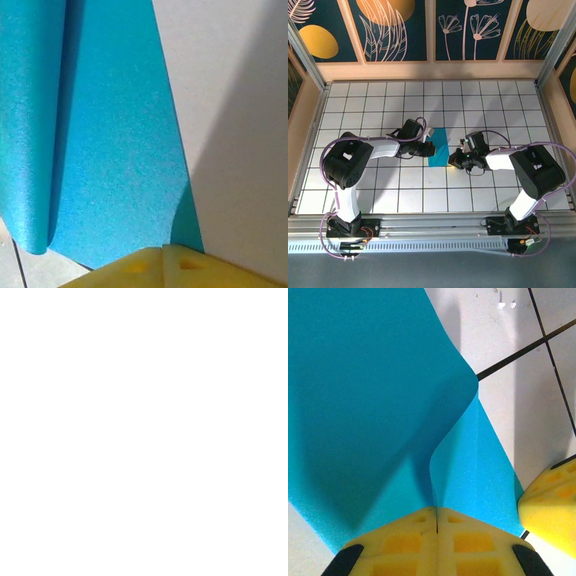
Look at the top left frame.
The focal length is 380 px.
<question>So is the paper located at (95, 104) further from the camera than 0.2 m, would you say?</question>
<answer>No.</answer>
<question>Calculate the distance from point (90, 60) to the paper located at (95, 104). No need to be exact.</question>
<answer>0.01 m.</answer>
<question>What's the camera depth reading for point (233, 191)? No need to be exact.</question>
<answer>0.07 m.</answer>
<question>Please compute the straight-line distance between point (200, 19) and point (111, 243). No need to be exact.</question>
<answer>0.07 m.</answer>
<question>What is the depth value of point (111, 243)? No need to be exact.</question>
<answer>0.11 m.</answer>
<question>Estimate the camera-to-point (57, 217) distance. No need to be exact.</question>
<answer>0.13 m.</answer>
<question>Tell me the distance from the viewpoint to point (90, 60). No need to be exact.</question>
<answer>0.09 m.</answer>
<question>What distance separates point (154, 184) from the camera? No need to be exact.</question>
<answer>0.09 m.</answer>
